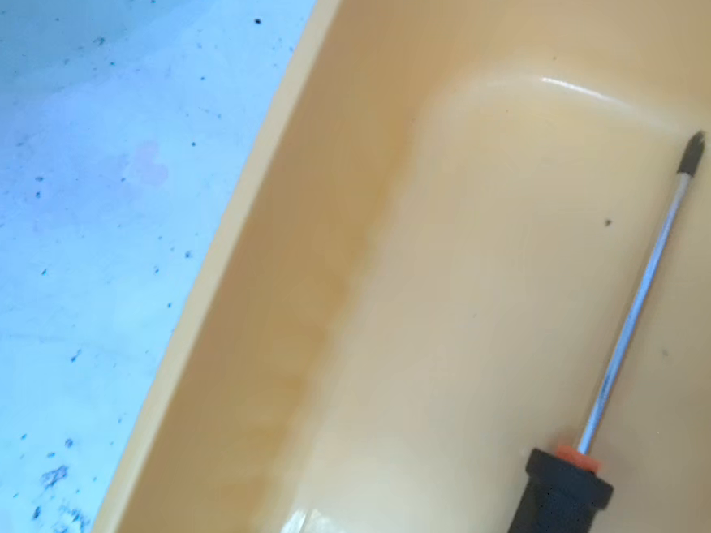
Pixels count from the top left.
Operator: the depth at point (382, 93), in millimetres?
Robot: ~161 mm
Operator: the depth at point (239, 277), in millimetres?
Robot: ~131 mm
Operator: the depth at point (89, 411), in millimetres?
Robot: ~207 mm
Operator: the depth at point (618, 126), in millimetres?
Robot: ~168 mm
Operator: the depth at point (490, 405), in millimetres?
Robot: ~163 mm
